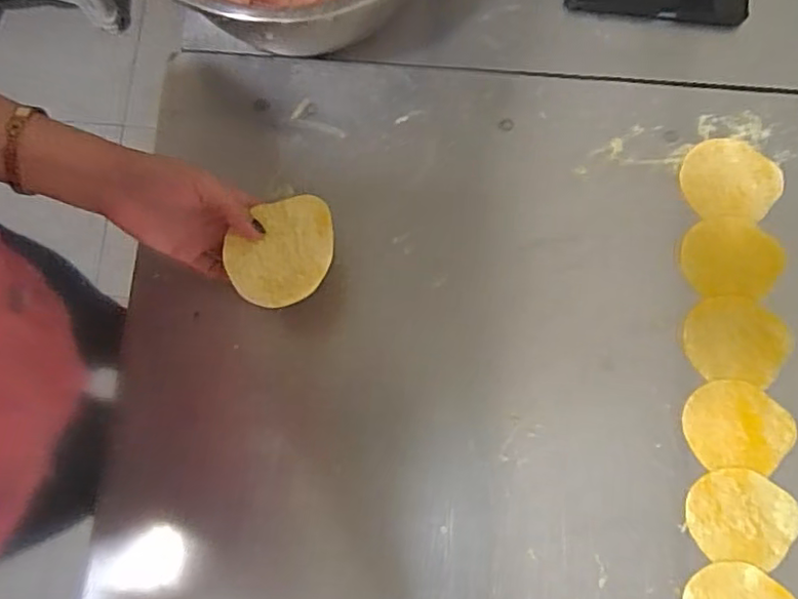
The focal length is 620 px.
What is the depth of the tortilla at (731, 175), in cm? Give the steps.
Opposite edges: (678, 180), (784, 180)
Physical size ≈ 9.5 cm
Apparent size = 784 - 678 = 106 px
Depth = focal length * physical size / apparent size = 620 * 9.5 / 106 = 55.6 cm
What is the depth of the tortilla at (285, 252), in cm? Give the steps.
Opposite edges: (280, 199), (280, 308)
Physical size ≈ 7.8 cm
Apparent size = 308 - 199 = 109 px
Depth = focal length * physical size / apparent size = 620 * 7.8 / 109 = 44.4 cm
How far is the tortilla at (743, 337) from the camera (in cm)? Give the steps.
Opposite edges: (682, 342), (791, 342)
Physical size ≈ 9.3 cm
Apparent size = 791 - 682 = 109 px
Depth = focal length * physical size / apparent size = 620 * 9.3 / 109 = 52.9 cm
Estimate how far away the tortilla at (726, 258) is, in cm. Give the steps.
Opposite edges: (679, 258), (785, 258)
Physical size ≈ 9.2 cm
Apparent size = 785 - 679 = 106 px
Depth = focal length * physical size / apparent size = 620 * 9.2 / 106 = 53.8 cm
